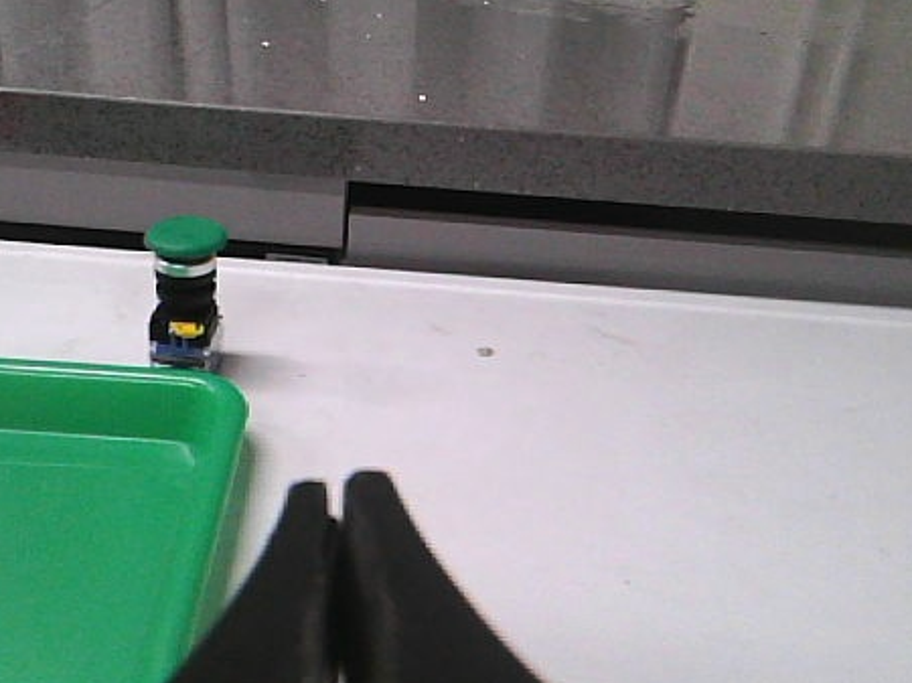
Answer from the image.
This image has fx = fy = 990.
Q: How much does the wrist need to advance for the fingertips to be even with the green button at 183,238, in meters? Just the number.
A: 0.337
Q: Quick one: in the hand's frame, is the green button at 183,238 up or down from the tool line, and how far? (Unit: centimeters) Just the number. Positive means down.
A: 7.0
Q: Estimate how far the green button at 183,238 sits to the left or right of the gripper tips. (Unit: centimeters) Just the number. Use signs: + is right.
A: -7.1
